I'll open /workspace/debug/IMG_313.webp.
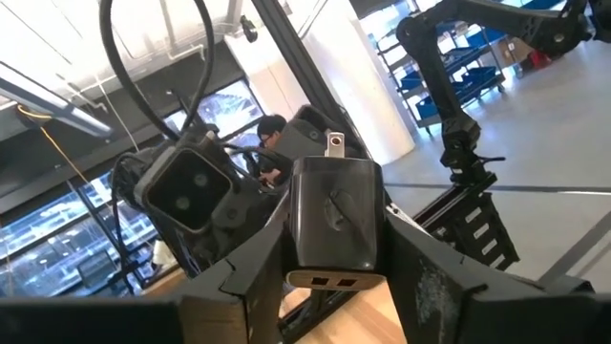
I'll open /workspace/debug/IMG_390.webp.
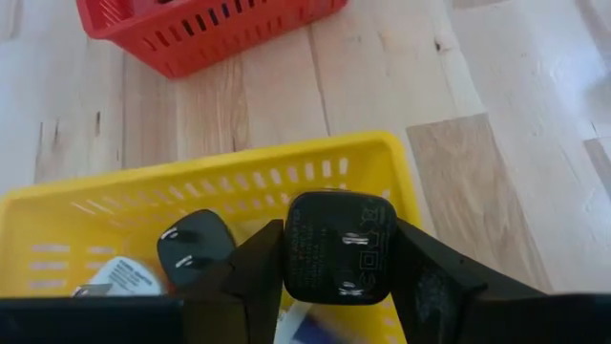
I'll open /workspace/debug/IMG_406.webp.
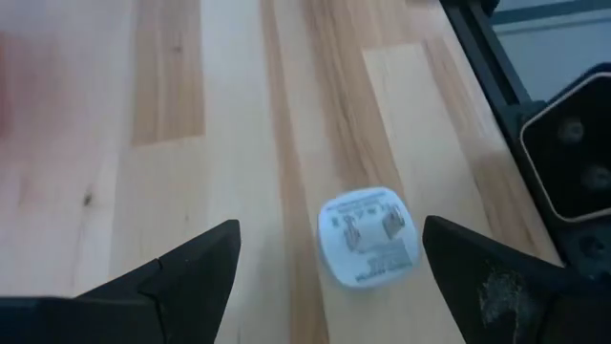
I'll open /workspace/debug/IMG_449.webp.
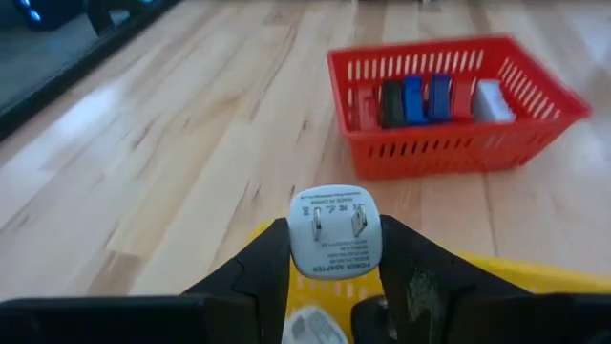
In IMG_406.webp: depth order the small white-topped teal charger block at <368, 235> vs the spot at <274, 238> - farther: the spot at <274, 238>
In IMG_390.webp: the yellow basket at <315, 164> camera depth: 0.12 meters
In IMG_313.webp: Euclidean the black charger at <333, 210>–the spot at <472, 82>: 5.07 meters
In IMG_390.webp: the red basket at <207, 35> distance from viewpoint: 0.17 meters
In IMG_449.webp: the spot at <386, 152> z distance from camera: 0.20 meters
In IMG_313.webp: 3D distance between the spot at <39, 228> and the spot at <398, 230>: 5.07 meters
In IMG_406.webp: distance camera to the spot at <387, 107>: 0.15 meters
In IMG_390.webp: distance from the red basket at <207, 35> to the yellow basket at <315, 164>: 0.10 meters
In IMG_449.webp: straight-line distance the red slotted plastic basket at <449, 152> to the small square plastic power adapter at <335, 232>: 0.14 meters
